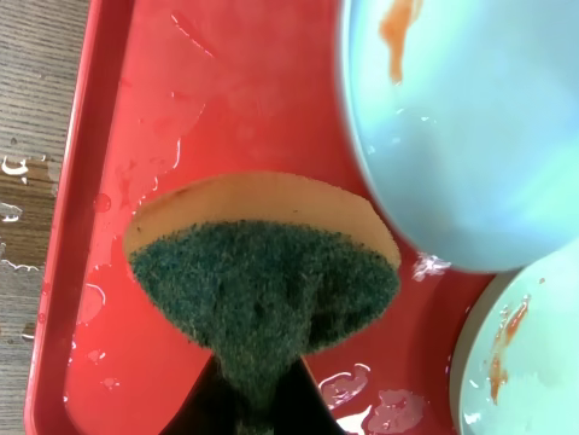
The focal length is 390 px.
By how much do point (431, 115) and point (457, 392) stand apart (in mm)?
165

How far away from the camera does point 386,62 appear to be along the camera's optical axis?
198 millimetres

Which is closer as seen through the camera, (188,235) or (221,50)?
(188,235)

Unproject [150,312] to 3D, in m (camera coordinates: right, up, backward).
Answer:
(-0.069, -0.047, -0.188)

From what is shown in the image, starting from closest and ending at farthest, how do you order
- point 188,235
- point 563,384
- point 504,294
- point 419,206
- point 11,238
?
point 188,235 → point 11,238 → point 419,206 → point 504,294 → point 563,384

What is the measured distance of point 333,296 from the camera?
0.083 meters

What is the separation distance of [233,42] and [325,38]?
4.5 centimetres

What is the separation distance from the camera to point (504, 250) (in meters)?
0.230

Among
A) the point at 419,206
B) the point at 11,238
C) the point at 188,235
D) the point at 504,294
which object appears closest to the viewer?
the point at 188,235

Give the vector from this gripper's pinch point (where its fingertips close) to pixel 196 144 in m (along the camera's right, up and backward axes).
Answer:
(-0.035, 0.068, -0.087)

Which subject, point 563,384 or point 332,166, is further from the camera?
point 563,384

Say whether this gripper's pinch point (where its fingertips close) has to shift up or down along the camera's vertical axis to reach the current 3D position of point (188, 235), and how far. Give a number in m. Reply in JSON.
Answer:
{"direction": "up", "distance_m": 0.031}

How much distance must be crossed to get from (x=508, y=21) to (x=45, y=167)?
239 mm

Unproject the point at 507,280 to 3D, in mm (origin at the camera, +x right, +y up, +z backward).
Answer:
(129, -38, -242)

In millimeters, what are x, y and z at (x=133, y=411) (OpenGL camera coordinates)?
(-80, -100, -194)

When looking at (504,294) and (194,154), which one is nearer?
(194,154)

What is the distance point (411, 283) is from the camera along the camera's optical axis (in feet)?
0.752

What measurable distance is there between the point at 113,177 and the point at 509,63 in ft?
0.690

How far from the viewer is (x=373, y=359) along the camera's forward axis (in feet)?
0.757

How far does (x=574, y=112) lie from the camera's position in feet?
0.752

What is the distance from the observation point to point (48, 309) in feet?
0.530

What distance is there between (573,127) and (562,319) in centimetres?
12.3

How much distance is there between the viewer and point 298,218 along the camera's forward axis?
0.081 m

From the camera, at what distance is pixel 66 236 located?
0.163 metres

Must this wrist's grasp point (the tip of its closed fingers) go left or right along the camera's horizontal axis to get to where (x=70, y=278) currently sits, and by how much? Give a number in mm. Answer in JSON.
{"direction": "left", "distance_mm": 91}

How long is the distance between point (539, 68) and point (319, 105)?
125mm

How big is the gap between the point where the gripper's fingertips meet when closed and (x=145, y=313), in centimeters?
11.2
